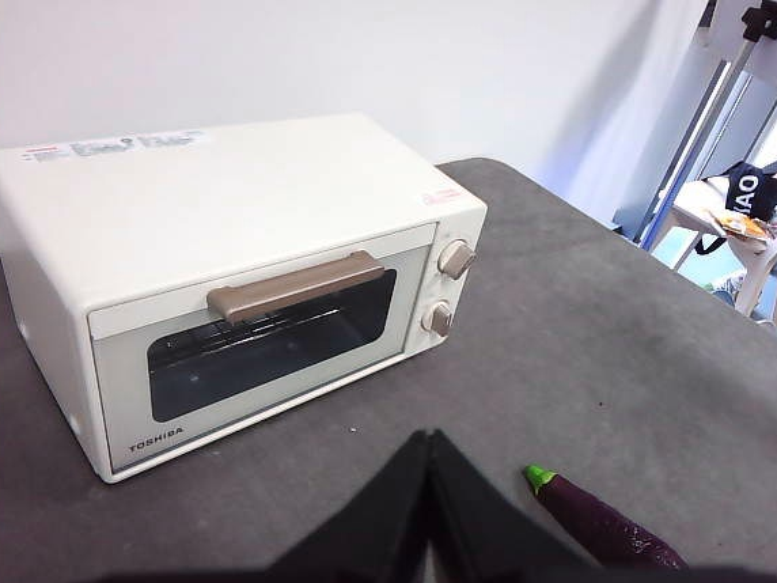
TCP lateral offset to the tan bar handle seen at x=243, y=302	12.4 cm to the left.
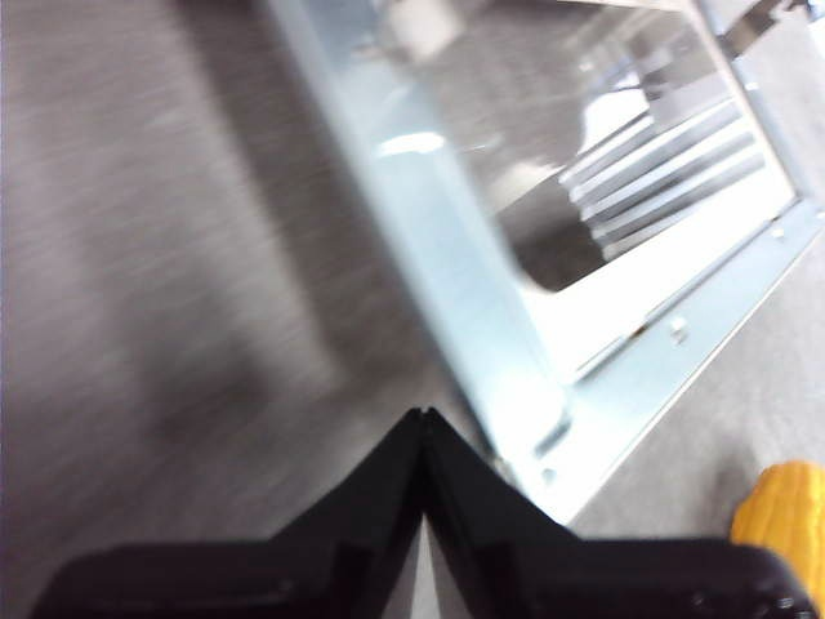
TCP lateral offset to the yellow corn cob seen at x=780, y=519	13.5 cm to the right.
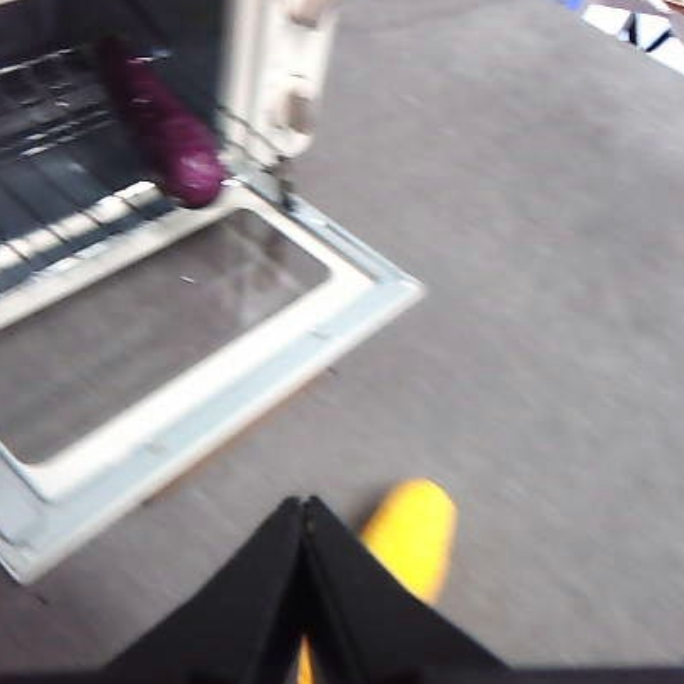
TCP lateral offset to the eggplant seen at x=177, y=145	7.2 cm to the left.
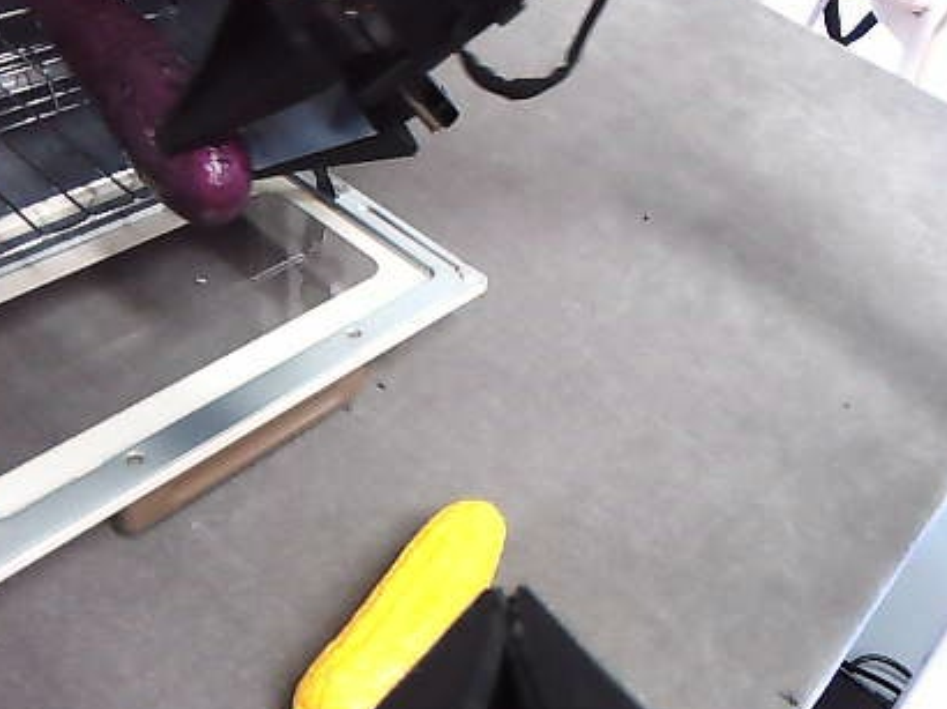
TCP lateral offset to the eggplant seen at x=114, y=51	16.2 cm to the left.
